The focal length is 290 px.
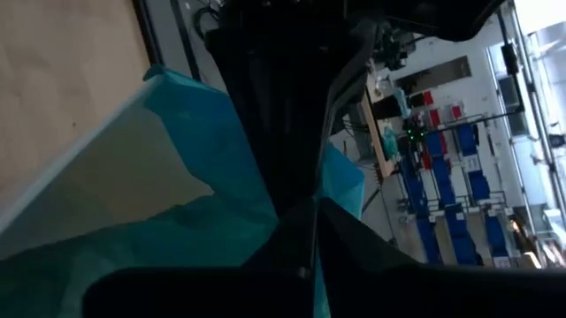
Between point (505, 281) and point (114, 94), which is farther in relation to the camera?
point (114, 94)

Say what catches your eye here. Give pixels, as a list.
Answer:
- teal bag (232, 196)

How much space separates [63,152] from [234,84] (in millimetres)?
409

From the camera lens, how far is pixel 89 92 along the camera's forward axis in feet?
1.515

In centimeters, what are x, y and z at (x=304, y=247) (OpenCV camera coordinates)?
(0.3, 2.1, 6.5)

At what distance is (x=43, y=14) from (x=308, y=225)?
1.901 ft

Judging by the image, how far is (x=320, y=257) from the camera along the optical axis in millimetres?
89

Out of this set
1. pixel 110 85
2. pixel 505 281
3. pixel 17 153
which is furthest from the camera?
pixel 110 85

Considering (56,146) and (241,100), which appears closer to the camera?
(241,100)

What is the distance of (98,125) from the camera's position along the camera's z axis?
459mm

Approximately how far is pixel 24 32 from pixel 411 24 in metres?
0.530

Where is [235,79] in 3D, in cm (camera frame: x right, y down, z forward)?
(-2.6, -3.8, 13.4)

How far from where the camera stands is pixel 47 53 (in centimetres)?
42.2

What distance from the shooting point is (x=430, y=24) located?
0.144 metres

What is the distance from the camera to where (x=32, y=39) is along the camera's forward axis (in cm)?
41.0

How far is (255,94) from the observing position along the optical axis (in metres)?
0.134

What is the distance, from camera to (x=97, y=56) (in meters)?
0.490

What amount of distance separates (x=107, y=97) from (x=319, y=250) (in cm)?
53.4
